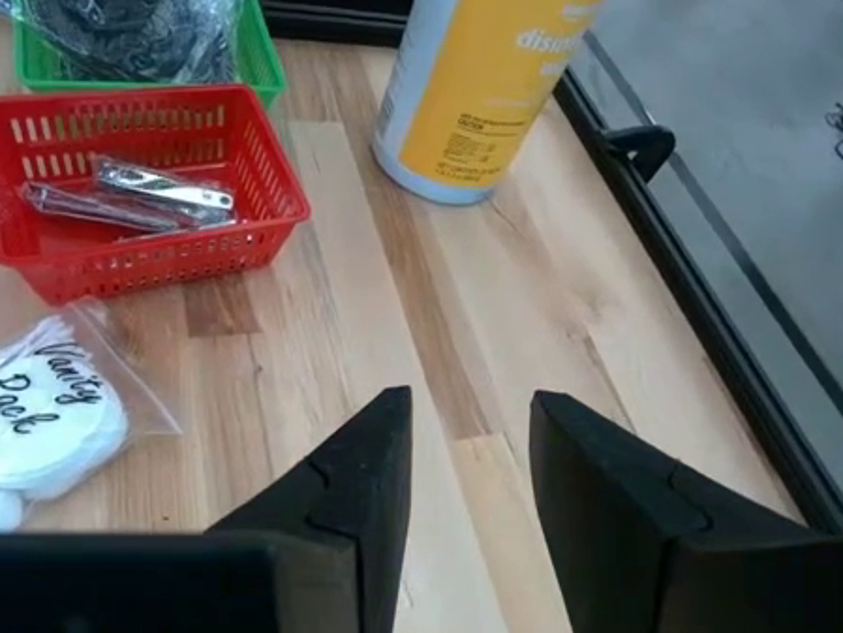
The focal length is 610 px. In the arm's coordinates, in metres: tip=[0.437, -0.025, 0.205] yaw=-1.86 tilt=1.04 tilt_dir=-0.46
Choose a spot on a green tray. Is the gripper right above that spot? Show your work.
Green tray: at (34, 57)
Going straight down, the gripper lands at: (302, 629)
Gap right in the image ~ -0.201 m
Gap up in the image ~ 0.286 m
Image right, in the arm's axes = (cos(yaw), sin(yaw)) = (cos(-1.86), sin(-1.86)) = (-0.285, -0.958)
Image up, in the arm's axes = (-sin(yaw), cos(yaw)) = (0.958, -0.285)
Move = gap right * image right + gap up * image up = -0.201 * (-0.285, -0.958) + 0.286 * (0.958, -0.285) = (0.331, 0.111) m
Target = tip + move = (0.437, -0.025) + (0.331, 0.111) = (0.768, 0.086) m
Distance to move = sqrt(0.331**2 + 0.111**2) = 0.349 m
Lined up (within 0.02 m)? 0.349 >= 0.02, so no
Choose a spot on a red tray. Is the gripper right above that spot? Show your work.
Red tray: at (194, 132)
Going straight down, the gripper lands at: (302, 629)
Gap right in the image ~ -0.105 m
Gap up in the image ~ 0.272 m
Image right, in the arm's axes = (cos(yaw), sin(yaw)) = (cos(-1.86), sin(-1.86)) = (-0.285, -0.958)
Image up, in the arm's axes = (-sin(yaw), cos(yaw)) = (0.958, -0.285)
Move = gap right * image right + gap up * image up = -0.105 * (-0.285, -0.958) + 0.272 * (0.958, -0.285) = (0.291, 0.023) m
Target = tip + move = (0.437, -0.025) + (0.291, 0.023) = (0.728, -0.002) m
Distance to move = sqrt(0.291**2 + 0.023**2) = 0.292 m
Lined up (within 0.02 m)? 0.292 >= 0.02, so no
